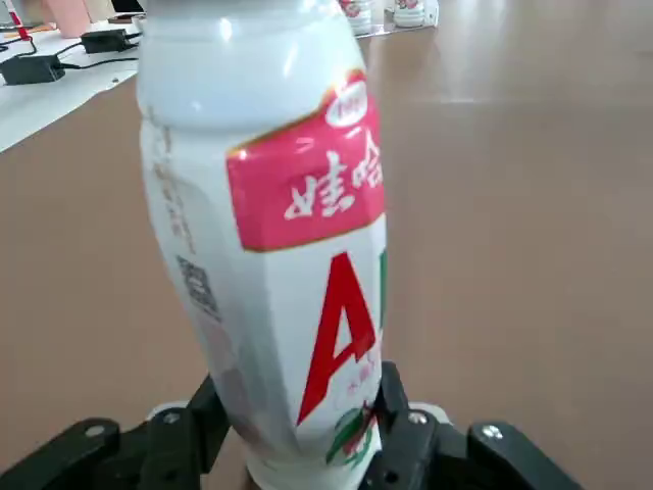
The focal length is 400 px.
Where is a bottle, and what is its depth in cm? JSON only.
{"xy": [263, 176], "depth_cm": 6.4}
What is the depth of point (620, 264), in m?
0.256
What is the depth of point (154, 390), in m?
0.207
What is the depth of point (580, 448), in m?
0.172
